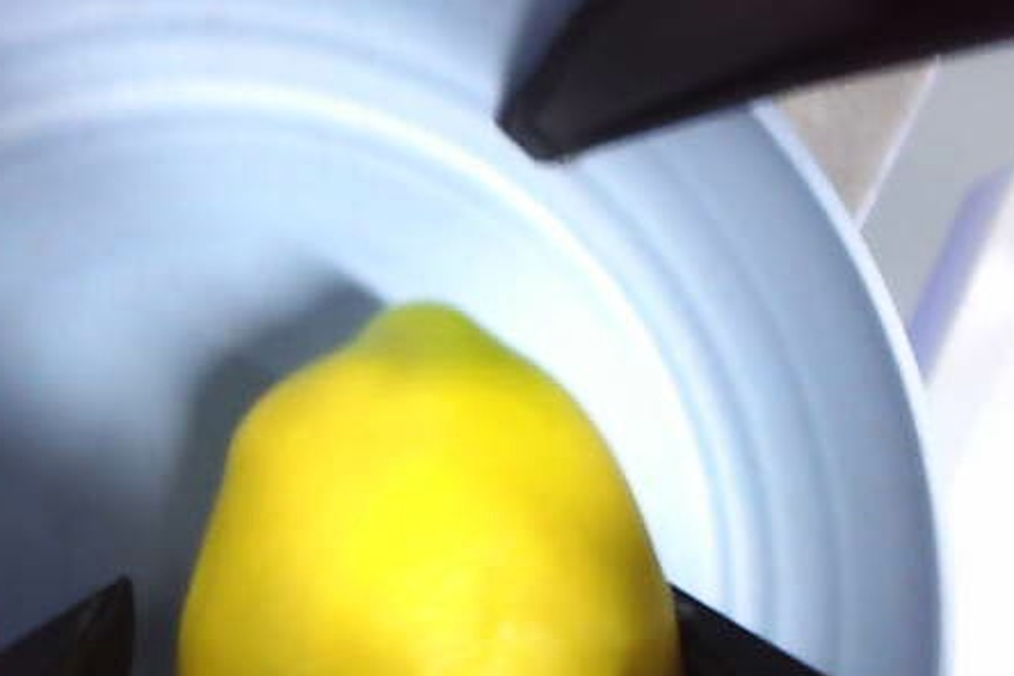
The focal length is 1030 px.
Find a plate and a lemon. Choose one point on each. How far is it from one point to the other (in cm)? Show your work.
Plate: pixel (37, 151), depth ≈ 15.1 cm
Lemon: pixel (428, 658), depth ≈ 9.2 cm
Gap across the image ≈ 8.0 cm
Depth gap = 15.1 − 9.2 = 5.9 cm
Straight-line distance = √(gap across the image² + depth gap²) = √(8.0² + 5.9²) = 9.9 cm
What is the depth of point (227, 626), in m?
0.103
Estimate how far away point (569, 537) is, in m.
0.099
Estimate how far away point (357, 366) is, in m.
0.113
